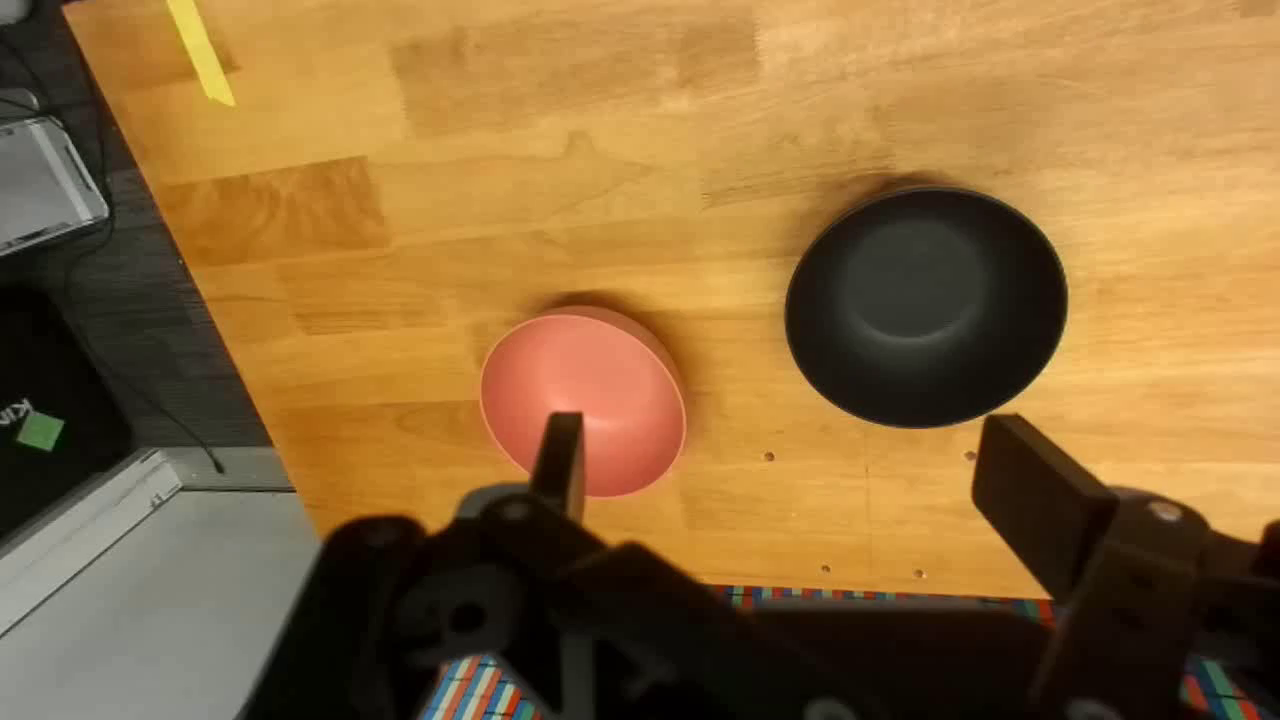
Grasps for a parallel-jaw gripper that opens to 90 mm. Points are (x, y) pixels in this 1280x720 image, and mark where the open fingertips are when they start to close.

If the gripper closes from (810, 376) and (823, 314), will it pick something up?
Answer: No

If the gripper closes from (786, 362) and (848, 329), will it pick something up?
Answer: Yes

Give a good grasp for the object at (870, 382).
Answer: [[776, 362], [844, 319]]

